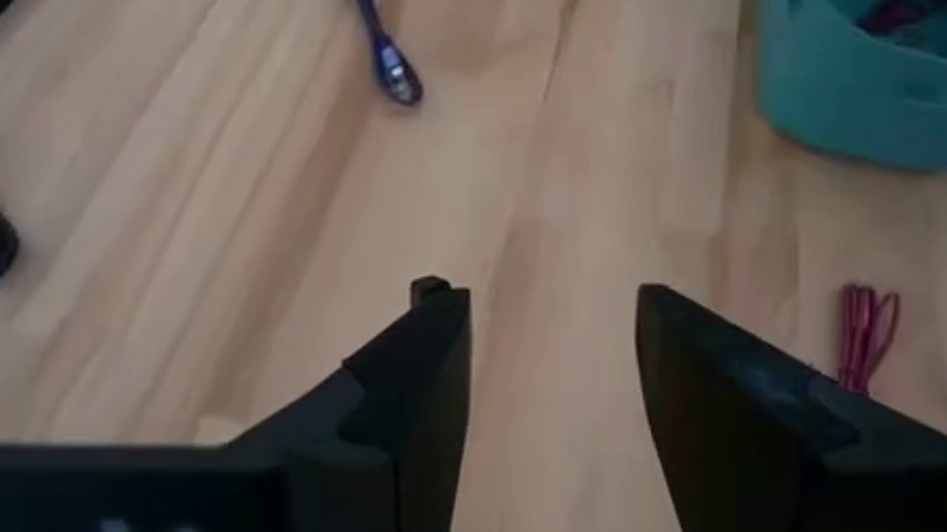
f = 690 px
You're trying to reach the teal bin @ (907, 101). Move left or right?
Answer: right
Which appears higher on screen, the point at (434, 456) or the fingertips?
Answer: the fingertips
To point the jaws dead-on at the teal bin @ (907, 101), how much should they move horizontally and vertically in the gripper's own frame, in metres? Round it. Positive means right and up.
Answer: (0.24, -0.03)
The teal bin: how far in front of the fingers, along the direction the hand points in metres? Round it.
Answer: 0.33
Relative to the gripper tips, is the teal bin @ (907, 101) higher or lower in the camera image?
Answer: higher
